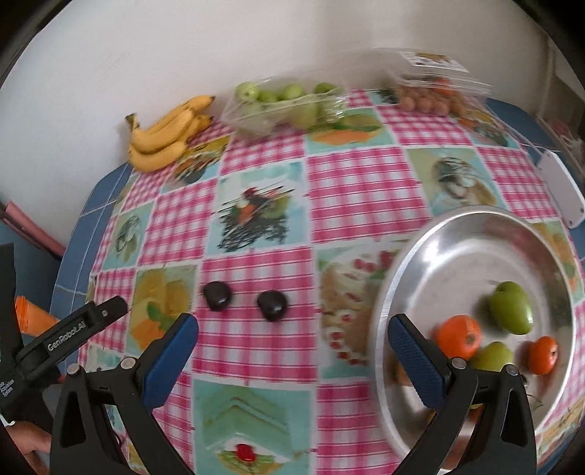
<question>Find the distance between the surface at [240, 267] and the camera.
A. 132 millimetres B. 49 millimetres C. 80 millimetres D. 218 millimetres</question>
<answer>D. 218 millimetres</answer>
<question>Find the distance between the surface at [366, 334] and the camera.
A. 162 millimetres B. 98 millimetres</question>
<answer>A. 162 millimetres</answer>
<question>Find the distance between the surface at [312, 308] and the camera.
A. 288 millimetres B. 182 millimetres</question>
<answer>B. 182 millimetres</answer>
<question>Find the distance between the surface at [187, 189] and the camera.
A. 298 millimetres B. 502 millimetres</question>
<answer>A. 298 millimetres</answer>
